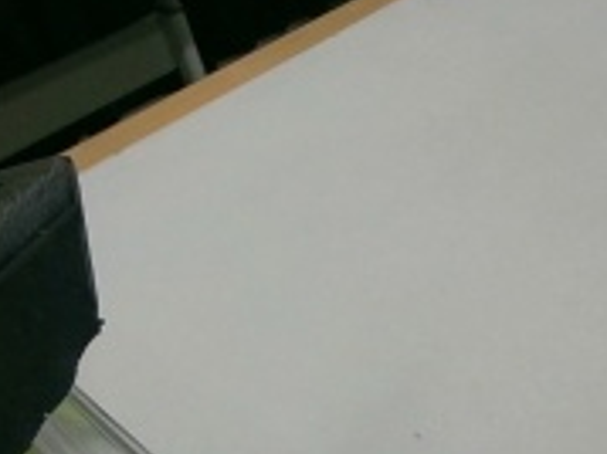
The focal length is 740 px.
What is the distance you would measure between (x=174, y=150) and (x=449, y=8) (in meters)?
0.253

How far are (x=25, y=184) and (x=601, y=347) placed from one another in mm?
203

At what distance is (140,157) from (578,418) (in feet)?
1.063

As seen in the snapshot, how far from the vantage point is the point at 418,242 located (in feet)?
1.029

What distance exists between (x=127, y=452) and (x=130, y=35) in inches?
68.44

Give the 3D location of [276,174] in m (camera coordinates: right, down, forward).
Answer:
(-0.014, -0.029, 0.401)

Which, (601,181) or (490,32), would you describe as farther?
(490,32)

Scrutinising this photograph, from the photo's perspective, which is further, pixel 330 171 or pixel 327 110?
pixel 327 110

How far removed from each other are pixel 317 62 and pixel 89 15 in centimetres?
155.1

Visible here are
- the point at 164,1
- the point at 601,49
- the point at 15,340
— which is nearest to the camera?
the point at 15,340

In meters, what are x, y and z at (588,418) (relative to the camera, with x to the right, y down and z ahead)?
(0.086, 0.058, 0.214)

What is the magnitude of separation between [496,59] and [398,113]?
8.5 centimetres

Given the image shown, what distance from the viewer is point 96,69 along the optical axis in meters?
1.839

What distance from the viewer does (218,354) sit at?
0.285 meters

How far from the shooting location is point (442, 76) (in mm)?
459

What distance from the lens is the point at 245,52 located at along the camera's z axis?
2531 mm

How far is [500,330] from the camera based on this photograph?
0.256m

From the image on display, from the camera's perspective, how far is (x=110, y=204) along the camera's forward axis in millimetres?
419

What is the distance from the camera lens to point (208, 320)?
1.000 ft

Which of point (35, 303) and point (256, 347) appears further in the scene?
point (256, 347)

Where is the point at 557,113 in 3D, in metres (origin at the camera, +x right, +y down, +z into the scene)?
(0.135, -0.060, 0.378)

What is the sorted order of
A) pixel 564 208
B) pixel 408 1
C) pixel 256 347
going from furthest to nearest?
pixel 408 1, pixel 564 208, pixel 256 347

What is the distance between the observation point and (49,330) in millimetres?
86
